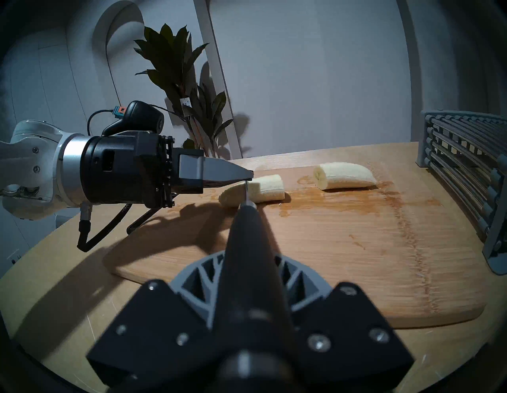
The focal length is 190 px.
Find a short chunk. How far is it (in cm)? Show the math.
Location: (267, 187)
Edges: (219, 196), (283, 186)
Size in pixels = sqrt((283 - 219)^2 + (196 - 186)^2) = 65 px
True size ≈ 8.6 cm
Depth = focal length * true size / size in pixels = 190 * 8.6 / 65 = 25.1 cm
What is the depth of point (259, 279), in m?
0.071
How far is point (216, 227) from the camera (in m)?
0.225
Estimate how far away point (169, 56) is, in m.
1.110
